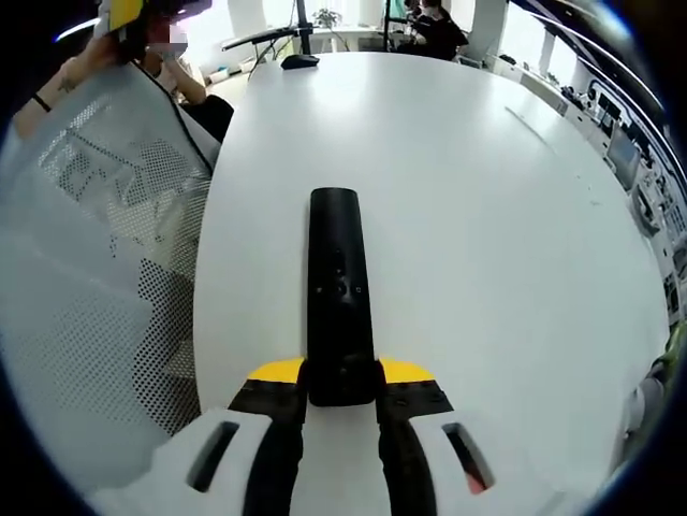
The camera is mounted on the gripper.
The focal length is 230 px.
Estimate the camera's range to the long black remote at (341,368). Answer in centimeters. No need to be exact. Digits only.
11
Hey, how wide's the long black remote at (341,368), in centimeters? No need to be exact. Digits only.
4
